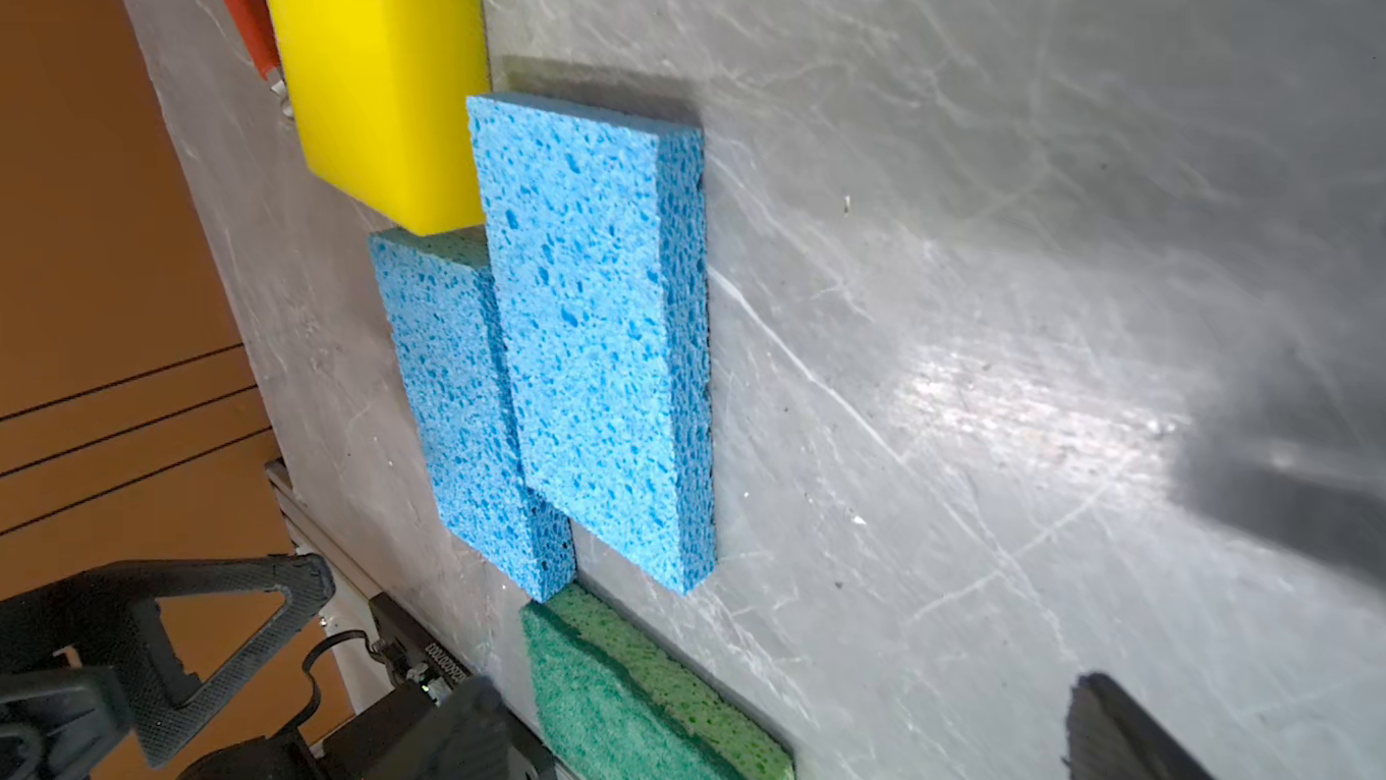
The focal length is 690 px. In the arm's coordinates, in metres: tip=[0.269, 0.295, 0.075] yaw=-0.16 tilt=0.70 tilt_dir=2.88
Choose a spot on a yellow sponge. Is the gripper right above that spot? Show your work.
Yellow sponge: at (376, 5)
Where the gripper would land: (971, 491)
Error right in the image: about -0.155 m
Error up in the image: about 0.084 m
Image right, in the arm's axes = (cos(yaw), sin(yaw)) = (cos(-0.16), sin(-0.16)) = (0.987, -0.159)
Image up, in the arm's axes = (-sin(yaw), cos(yaw)) = (0.159, 0.987)
Move = error right * image right + error up * image up = -0.155 * (0.987, -0.159) + 0.084 * (0.159, 0.987) = (-0.140, 0.108) m
Target = tip + move = (0.269, 0.295) + (-0.140, 0.108) = (0.129, 0.403) m
Length of the move = sqrt((-0.140)^2 + 0.108^2) = 0.177 m
Lined up (within 0.02 m)? 0.177 >= 0.02, so no
